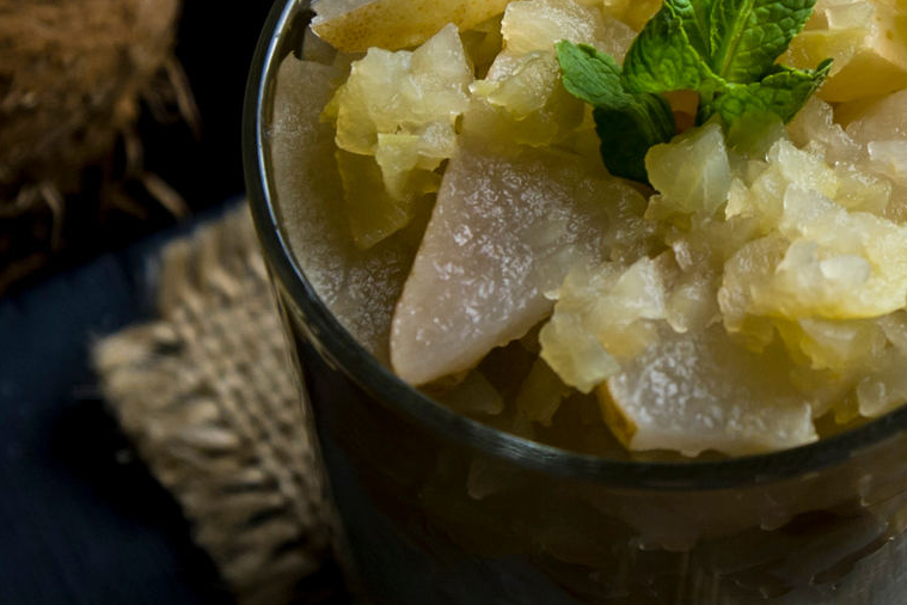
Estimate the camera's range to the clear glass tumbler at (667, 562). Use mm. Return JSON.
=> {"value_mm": 300}
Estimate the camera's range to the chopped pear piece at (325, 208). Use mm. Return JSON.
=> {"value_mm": 305}
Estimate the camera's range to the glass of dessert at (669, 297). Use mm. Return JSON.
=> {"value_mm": 292}
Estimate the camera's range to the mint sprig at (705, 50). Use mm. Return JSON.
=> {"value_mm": 297}
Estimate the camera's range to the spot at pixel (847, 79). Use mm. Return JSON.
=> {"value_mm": 308}
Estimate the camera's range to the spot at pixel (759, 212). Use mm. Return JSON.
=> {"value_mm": 294}
